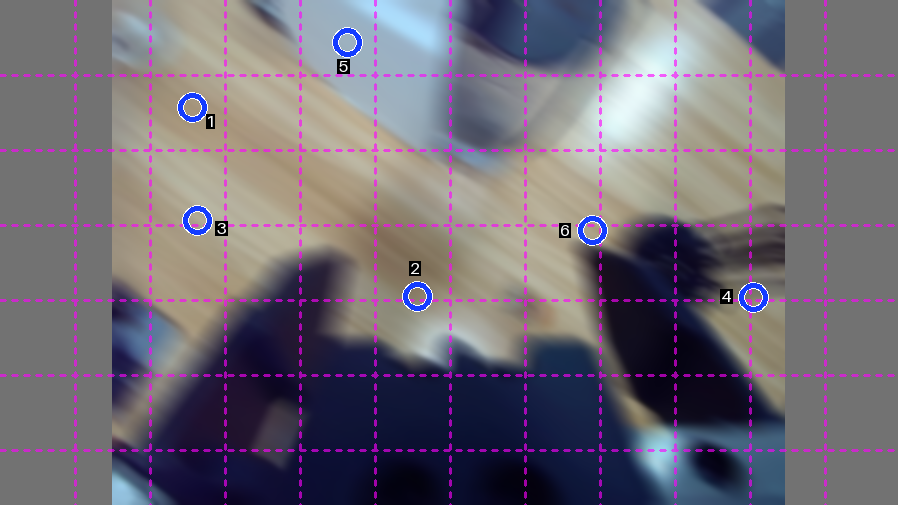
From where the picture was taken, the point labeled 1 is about 30 cm away.
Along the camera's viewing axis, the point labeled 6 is 35 cm out.
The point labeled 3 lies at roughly 29 cm from the camera.
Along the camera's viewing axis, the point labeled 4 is 37 cm out.
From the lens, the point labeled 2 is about 31 cm away.
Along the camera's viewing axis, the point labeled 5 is 23 cm out.
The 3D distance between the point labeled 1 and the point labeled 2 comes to 29 cm.
